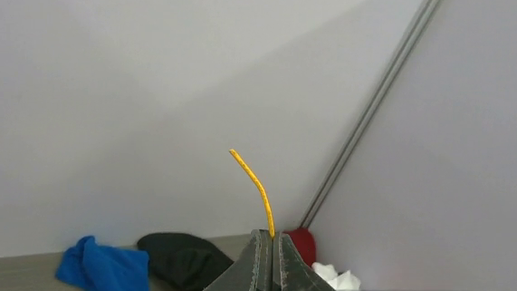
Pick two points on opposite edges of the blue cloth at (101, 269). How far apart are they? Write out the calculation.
Real span ~ 19.3 cm
Edges: (63, 258), (149, 284)
Span in the image = sqrt((149 - 63)**2 + (284 - 258)**2) = 90 px
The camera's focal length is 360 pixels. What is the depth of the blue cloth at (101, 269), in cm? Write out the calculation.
Distance from the camera = focal length * real span / span in the image = 360 * 19.3 / 90 = 77.2 cm
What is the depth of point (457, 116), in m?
0.83
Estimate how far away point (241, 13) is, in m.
0.67
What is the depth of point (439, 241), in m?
0.87
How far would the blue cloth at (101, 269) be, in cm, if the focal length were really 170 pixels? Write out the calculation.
Distance from the camera = focal length * real span / span in the image = 170 * 19.3 / 90 = 36.5 cm
